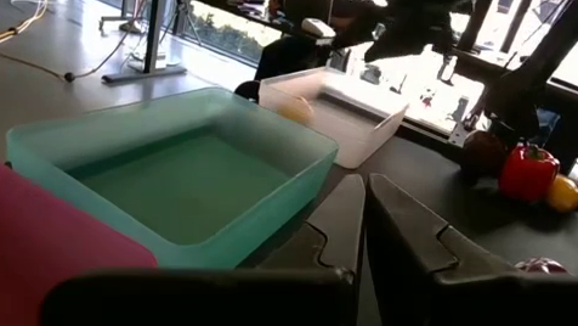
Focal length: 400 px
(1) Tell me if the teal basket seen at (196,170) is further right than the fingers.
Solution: no
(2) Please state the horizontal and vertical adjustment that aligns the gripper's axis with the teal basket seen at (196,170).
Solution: 0.145 m to the left, 0.134 m down
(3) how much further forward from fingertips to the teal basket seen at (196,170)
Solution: 0.288 m
